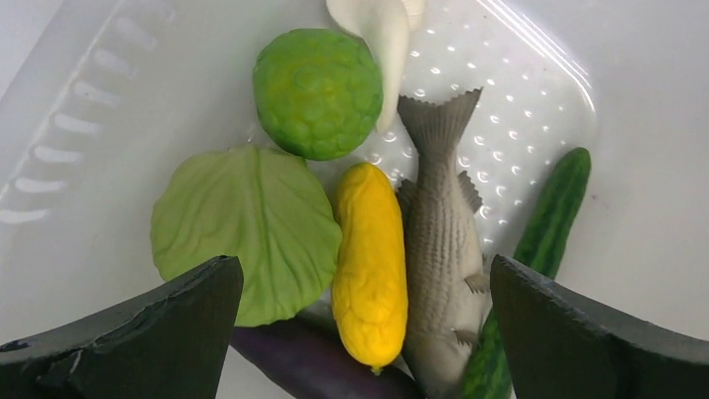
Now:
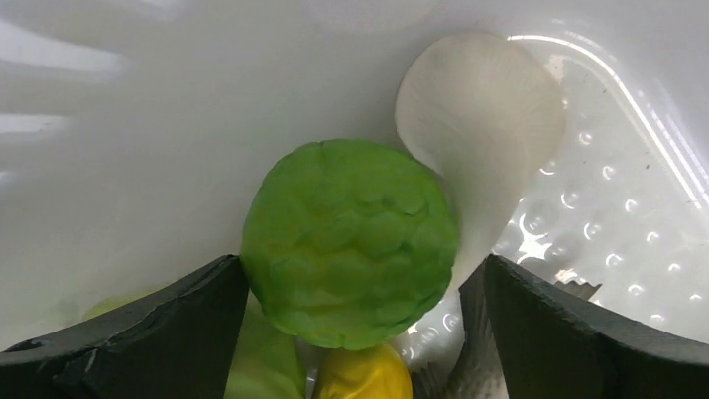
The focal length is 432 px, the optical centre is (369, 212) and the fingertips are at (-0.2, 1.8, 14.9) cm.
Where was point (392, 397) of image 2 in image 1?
[385, 186]
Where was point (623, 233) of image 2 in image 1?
[489, 63]
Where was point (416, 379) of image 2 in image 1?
[398, 195]
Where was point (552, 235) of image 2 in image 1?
[449, 73]
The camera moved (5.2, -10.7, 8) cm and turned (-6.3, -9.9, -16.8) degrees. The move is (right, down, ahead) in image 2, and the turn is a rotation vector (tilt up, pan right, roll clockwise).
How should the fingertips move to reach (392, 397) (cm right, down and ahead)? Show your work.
In image 1: (385, 186)
Lens distortion: small
Without the rotation = (385, 186) rotated by (6.3, 9.9, 16.8) degrees = (475, 154)
Disparity in y = 154 − 397 = -243 px
Pixels from centre = 154 − 212 = -58 px
Depth = (focal length × move down − pixels from centre × move ahead) ÷ disparity = (432 × (-10.7) − (-58) × 8) ÷ (-243) = (-4622.4 − (-464)) ÷ (-243) = -4158.4 ÷ (-243) = 17.1 cm
Right of the camera = (x − centre x) × depth ÷ focal length = (392 − 369) × 17.1 ÷ 432 = 0.9 cm
Down from the camera = (y − centre y) × depth ÷ focal length = (397 − 212) × 17.1 ÷ 432 = 7.3 cm
From the fingertips = (right, down, depth) − fingertips = (0.9, 7.3, 17.1) − (-0.2, 1.8, 14.9) = (1.1, 5.5, 2.2) cm
Between the fingers? no
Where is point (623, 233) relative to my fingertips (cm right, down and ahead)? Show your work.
In image 1: (489, 63)
Lens distortion: small
Without the rotation = (489, 63) rotated by (6.3, 9.9, 16.8) degrees = (632, 53)
Disparity in y = 53 − 233 = -180 px
Pixels from centre = 53 − 212 = -159 px
Depth = (focal length × move down − pixels from centre × move ahead) ÷ disparity = (432 × (-10.7) − (-159) × 8) ÷ (-180) = (-4622.4 − (-1272)) ÷ (-180) = -3350.4 ÷ (-180) = 18.6 cm
Right of the camera ≈ 11.1 cm
Down from the camera ≈ 0.9 cm
From the fingertips = (right, down, depth) − fingertips = (11.1, 0.9, 18.6) − (-0.2, 1.8, 14.9) = (11.3, -0.9, 3.7) cm
Between the fingers? no
